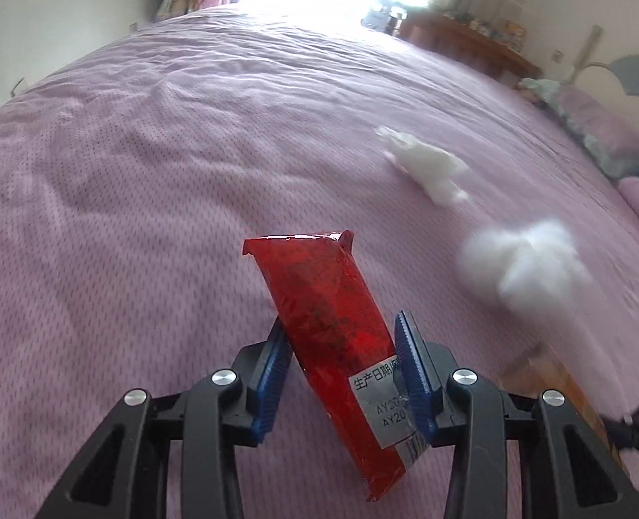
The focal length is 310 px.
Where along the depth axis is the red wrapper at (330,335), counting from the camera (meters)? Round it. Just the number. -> 0.10
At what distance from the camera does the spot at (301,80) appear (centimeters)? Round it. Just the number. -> 34
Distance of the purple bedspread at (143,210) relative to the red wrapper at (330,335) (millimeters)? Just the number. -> 125
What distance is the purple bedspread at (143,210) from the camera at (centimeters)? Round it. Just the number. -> 15
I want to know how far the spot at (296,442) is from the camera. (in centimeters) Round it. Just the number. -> 10
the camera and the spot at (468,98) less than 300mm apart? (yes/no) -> no
